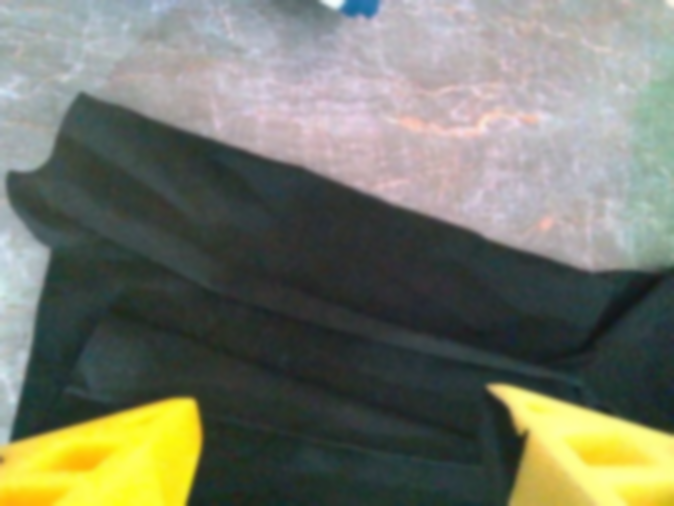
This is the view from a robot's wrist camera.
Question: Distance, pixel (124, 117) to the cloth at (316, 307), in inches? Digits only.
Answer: 6.6

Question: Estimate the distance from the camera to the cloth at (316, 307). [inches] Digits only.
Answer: 11.1

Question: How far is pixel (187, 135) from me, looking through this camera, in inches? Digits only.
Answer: 10.1

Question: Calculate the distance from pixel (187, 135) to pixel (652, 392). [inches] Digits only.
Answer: 19.2

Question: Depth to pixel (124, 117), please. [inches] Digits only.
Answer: 9.6

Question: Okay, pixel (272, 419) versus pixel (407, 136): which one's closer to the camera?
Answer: pixel (272, 419)

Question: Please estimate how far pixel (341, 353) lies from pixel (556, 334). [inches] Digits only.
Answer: 8.1

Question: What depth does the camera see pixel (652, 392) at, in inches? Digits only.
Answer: 16.2

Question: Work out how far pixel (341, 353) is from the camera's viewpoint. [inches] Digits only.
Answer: 11.3

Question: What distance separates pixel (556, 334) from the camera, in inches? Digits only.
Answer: 14.3

